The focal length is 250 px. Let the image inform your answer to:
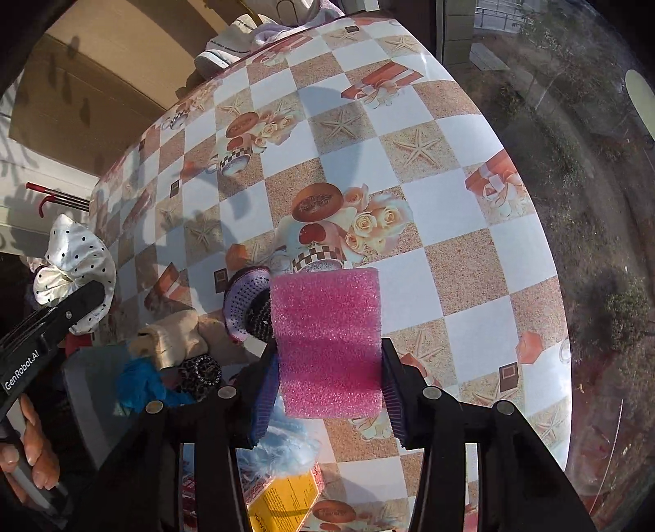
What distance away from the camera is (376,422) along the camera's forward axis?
0.677 feet

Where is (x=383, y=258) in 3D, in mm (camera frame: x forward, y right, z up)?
(218, 46, 18)

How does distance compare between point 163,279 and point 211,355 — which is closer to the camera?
point 211,355

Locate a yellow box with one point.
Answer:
[287,499]

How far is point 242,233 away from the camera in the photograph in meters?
0.26

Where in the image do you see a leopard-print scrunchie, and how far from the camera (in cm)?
(201, 375), 22.7 cm

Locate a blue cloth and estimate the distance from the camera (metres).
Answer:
(139,385), 0.175 metres

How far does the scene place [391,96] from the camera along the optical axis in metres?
0.23

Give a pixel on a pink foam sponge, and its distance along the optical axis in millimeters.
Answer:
(328, 344), 105 millimeters

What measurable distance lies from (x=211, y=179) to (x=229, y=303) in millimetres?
179

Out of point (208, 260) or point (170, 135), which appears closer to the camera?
point (208, 260)

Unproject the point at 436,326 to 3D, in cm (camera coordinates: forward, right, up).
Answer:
(20.0, 9.1, -4.0)

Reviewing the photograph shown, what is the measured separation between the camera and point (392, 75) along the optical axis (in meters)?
0.23

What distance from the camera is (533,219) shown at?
0.18 meters

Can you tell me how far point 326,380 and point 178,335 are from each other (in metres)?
0.19

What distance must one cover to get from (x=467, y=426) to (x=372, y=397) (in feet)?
0.17

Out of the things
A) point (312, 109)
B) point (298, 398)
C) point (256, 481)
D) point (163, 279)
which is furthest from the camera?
point (163, 279)

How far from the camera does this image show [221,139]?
0.28m

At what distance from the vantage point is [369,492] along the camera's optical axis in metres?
0.20

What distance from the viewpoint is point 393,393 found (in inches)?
3.28

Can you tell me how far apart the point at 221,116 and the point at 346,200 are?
24.7cm

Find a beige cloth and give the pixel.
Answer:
[172, 340]
